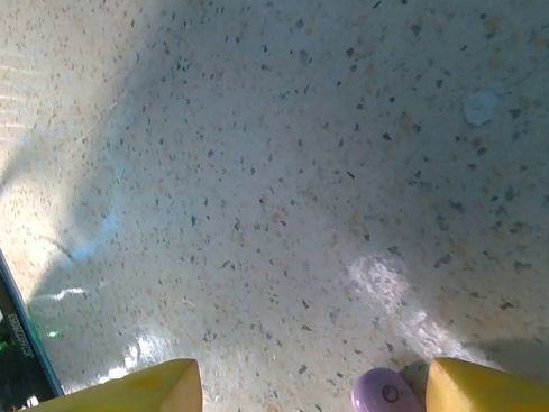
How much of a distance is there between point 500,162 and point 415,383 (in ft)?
0.20

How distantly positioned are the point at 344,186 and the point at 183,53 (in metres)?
0.09

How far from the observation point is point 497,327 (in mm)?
95

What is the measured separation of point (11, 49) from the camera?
32.6 centimetres

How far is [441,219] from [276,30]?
0.08m

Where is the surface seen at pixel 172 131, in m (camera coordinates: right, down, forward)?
(-0.042, -0.030, 0.185)

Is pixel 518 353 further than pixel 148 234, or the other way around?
pixel 148 234

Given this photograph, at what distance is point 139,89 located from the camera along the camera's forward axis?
0.664 ft

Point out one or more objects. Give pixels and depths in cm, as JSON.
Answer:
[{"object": "table", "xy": [283, 111], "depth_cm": 14.0}]

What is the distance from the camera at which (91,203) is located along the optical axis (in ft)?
0.81

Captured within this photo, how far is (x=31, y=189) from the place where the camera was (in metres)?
0.32

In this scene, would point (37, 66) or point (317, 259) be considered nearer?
point (317, 259)

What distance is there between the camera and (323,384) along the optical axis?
13.4cm

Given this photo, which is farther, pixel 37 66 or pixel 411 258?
pixel 37 66

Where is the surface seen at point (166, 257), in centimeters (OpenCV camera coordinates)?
(-4.7, 2.3, 19.5)

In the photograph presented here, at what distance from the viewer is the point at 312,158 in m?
0.13

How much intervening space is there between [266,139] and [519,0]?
0.266 feet

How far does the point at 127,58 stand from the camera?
208 mm
